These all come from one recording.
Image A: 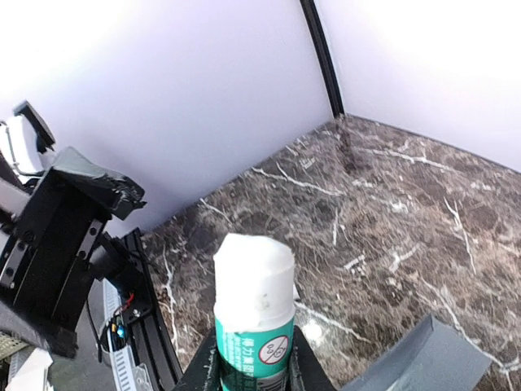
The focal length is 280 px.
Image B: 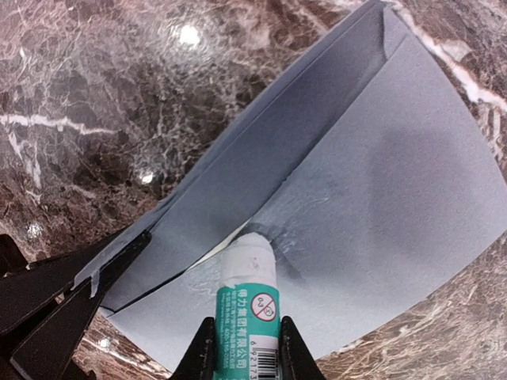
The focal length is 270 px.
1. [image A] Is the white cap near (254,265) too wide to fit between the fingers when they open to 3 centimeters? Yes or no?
No
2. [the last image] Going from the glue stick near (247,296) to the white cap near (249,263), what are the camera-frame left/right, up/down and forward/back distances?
Right: 0.1 centimeters / up: 0.9 centimeters / forward: 0.9 centimeters
